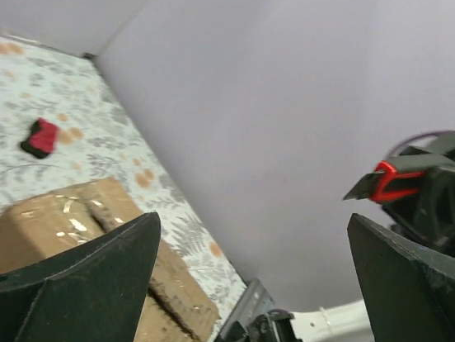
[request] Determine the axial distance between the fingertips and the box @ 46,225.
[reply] 3.1 centimeters from the fingertips.
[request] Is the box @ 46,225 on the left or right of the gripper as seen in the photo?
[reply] Easy: left.
